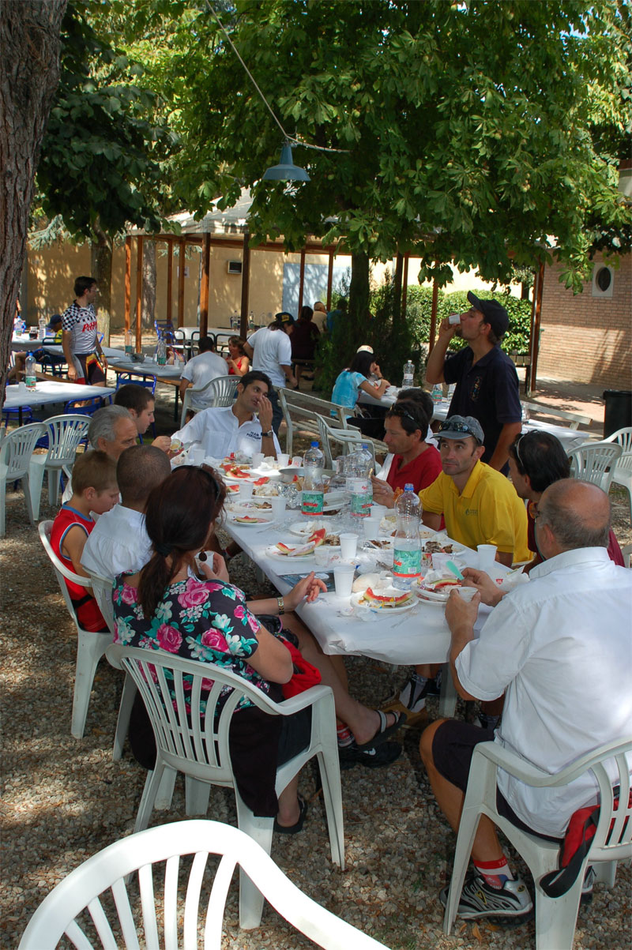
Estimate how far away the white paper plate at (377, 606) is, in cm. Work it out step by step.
Edges: (350, 600), (417, 603)
Real size ≈ 24.6 cm
Apparent size = √((417 − 350)² + (603 − 600)²) = 67 px
Focal length ≈ 780 px
Distance = focal length × real size ÷ apparent size = 780 × 24.6 ÷ 67 = 286.4 cm
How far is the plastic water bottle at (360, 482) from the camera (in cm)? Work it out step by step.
Edges: (358, 449), (358, 517)
Real size ≈ 35.5 cm
Apparent size = 517 − 449 = 68 px
Distance = focal length × real size ÷ apparent size = 780 × 35.5 ÷ 68 = 407.2 cm
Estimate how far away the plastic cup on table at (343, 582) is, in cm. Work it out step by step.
Edges: (345, 563), (340, 597)
Real size ≈ 12.9 cm
Apparent size = √((345 − 340)² + (597 − 563)²) = 34 px
Distance = focal length × real size ÷ apparent size = 780 × 12.9 ÷ 34 = 295.9 cm
